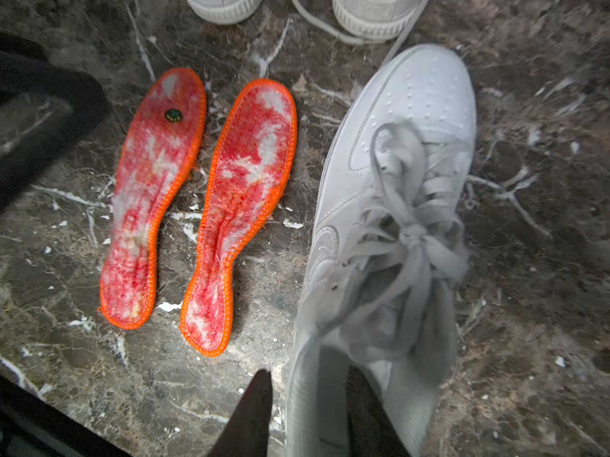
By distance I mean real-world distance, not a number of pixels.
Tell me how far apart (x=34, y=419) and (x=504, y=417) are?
0.434m

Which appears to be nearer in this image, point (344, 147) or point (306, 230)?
point (344, 147)

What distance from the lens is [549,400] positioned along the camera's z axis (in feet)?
0.640

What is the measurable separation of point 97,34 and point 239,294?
0.295 metres

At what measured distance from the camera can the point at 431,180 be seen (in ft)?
0.461

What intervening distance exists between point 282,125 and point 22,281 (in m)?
0.308

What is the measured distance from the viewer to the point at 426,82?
0.559ft

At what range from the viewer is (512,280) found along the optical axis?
205 mm

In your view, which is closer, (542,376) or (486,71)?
(542,376)

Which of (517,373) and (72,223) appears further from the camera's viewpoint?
(72,223)

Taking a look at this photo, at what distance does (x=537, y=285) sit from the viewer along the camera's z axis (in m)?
0.202

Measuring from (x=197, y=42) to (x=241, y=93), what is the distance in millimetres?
79

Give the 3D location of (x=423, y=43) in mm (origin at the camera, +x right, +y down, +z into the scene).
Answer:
(103, -151, 228)

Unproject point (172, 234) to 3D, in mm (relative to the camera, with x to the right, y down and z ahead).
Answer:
(-128, 6, 247)

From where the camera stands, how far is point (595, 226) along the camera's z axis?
0.654 ft

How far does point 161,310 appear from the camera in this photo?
242 millimetres

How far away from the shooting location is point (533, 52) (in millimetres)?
214

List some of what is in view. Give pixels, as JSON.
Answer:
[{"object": "laces", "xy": [405, 221]}]
